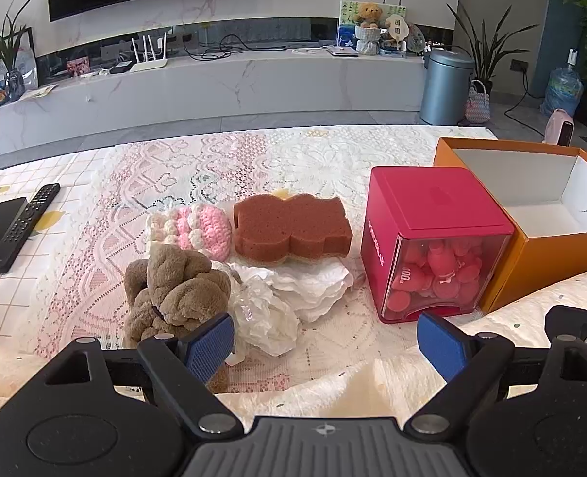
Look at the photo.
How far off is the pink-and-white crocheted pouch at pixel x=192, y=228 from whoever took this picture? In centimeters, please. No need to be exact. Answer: Approximately 35 centimeters.
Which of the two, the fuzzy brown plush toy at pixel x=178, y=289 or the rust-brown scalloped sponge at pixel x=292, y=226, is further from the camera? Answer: It would be the rust-brown scalloped sponge.
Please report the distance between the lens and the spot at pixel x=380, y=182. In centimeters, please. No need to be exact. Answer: I'd say 33 centimeters.
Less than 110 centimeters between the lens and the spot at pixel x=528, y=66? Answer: No.
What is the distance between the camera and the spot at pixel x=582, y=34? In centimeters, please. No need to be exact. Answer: It's 165 centimeters away.
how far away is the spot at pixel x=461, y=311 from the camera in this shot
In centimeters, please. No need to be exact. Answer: That's 34 centimeters.
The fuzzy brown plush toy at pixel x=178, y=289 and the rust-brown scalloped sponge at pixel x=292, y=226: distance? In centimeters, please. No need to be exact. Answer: My estimate is 14 centimeters.
